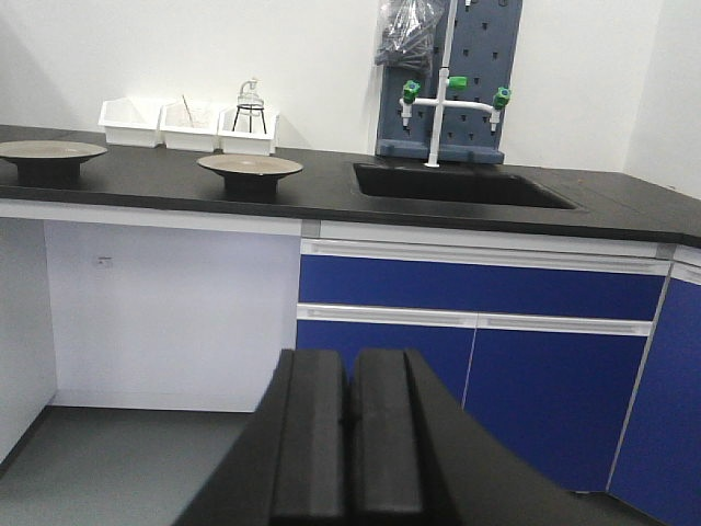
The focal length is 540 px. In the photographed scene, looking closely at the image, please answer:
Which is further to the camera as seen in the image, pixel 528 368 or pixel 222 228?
pixel 528 368

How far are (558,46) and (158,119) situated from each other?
1.24 metres

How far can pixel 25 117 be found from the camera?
1701mm

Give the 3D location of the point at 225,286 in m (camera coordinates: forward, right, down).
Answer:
(1.511, -0.348, 0.114)

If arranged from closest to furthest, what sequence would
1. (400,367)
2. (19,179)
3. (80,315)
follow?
1. (400,367)
2. (19,179)
3. (80,315)

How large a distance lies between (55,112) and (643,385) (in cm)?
180.5

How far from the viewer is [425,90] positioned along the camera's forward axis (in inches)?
67.36

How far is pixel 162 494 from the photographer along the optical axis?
4.371 feet

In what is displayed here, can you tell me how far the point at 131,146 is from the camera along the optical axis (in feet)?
5.00

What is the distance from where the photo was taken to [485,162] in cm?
171.8

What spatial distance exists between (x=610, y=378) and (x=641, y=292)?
217 millimetres

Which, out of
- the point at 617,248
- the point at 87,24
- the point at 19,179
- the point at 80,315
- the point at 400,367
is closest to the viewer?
the point at 400,367

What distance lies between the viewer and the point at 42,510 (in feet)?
4.12

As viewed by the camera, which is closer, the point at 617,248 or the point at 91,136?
the point at 617,248

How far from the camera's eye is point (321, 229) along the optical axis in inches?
43.12

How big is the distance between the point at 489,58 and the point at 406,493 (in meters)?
1.78

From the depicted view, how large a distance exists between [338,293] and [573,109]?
3.734ft

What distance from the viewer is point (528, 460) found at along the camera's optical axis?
4.286 ft

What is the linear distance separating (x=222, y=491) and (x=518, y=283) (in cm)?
115.6

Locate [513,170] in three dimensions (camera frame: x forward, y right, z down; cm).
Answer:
(171.8, 51.3, -23.8)

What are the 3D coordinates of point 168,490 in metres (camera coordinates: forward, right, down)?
(1.345, -0.447, 0.601)

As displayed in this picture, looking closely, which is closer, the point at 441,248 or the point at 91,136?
the point at 441,248

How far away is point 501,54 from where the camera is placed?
1692 millimetres
